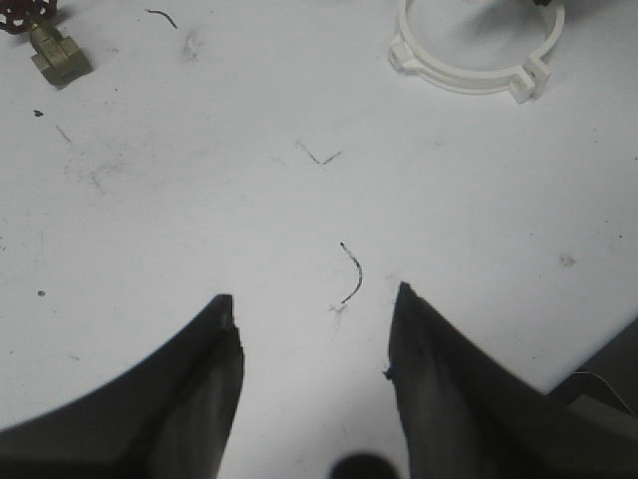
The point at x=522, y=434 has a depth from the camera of 66 mm.
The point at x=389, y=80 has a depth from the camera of 380 mm.
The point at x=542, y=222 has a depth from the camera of 335 mm.
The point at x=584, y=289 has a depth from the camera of 318 mm.
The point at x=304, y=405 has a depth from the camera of 301 mm.
